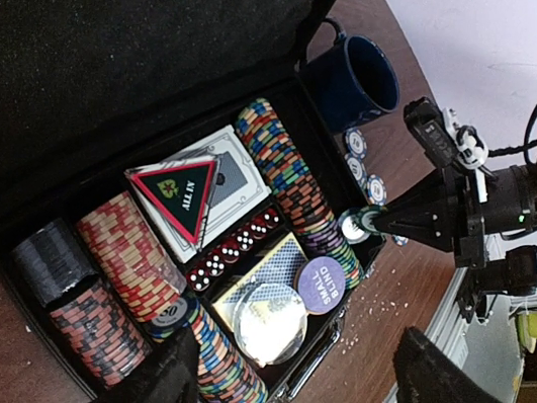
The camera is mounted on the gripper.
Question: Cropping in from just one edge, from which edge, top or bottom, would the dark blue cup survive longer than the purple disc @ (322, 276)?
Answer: bottom

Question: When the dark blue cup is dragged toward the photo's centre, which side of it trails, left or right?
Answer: right

